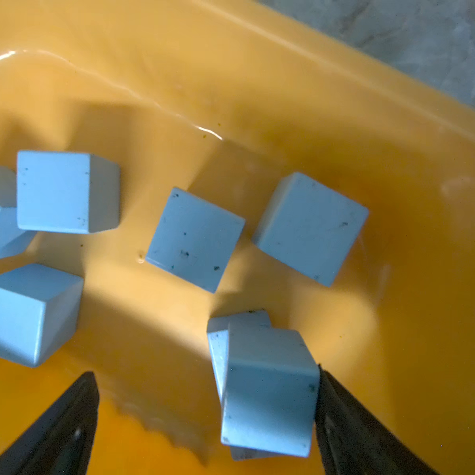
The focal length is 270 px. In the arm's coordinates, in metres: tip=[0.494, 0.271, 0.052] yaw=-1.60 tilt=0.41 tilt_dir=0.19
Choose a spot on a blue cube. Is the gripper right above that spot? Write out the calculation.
Blue cube: pixel (268, 391)
Where the gripper would land: (205, 353)
Offset right in the image ≈ 0.022 m
Offset up in the image ≈ 0.006 m (as if seen from straight overhead; perspective puts the point's pixel below the landing spot)
Image right, in the arm's axes = (cos(yaw), sin(yaw)) = (cos(-1.60), sin(-1.60)) = (-0.029, -1.000)
Image up, in the arm's axes = (-sin(yaw), cos(yaw)) = (1.000, -0.029)
Move = offset right × image right + offset up × image up = 0.022 × (-0.029, -1.000) + 0.006 × (1.000, -0.029) = (0.005, -0.022) m
New position = tip + move = (0.494, 0.271) + (0.005, -0.022) = (0.499, 0.249) m
Distance to move = √(0.005² + (-0.022)²) = 0.023 m
Lined up (within 0.02 m)? 0.023 ≥ 0.02, so no
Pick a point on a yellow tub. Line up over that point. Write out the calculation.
Yellow tub: pixel (428, 123)
Where the gripper would land: (205, 353)
Offset right in the image ≈ 0.058 m
Offset up in the image ≈ 0.079 m
Image right, in the arm's axes = (cos(yaw), sin(yaw)) = (cos(-1.60), sin(-1.60)) = (-0.029, -1.000)
Image up, in the arm's axes = (-sin(yaw), cos(yaw)) = (1.000, -0.029)
Move = offset right × image right + offset up × image up = 0.058 × (-0.029, -1.000) + 0.079 × (1.000, -0.029) = (0.077, -0.060) m
New position = tip + move = (0.494, 0.271) + (0.077, -0.060) = (0.571, 0.211) m
Distance to move = √(0.077² + (-0.060)²) = 0.098 m
Already lined up (within 0.02 m)? 0.098 ≥ 0.02, so no
